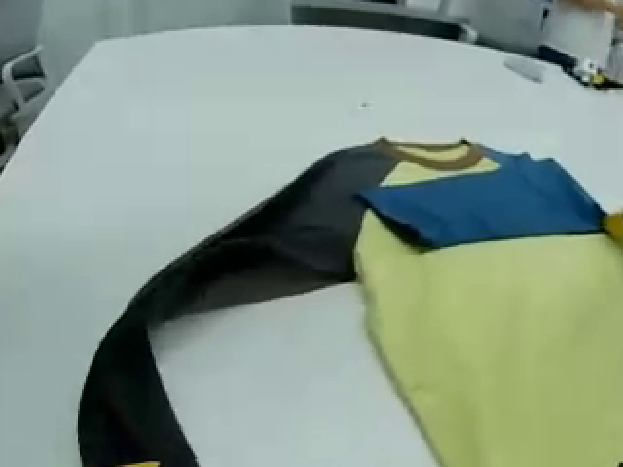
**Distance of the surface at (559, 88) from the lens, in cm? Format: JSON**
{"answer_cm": 94}

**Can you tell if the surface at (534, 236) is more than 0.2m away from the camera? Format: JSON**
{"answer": true}

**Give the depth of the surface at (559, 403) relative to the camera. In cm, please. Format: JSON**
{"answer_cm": 22}

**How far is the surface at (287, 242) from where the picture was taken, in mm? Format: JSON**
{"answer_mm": 309}

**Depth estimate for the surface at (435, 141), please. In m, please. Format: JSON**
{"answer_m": 0.50}

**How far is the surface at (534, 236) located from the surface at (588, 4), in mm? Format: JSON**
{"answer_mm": 1645}

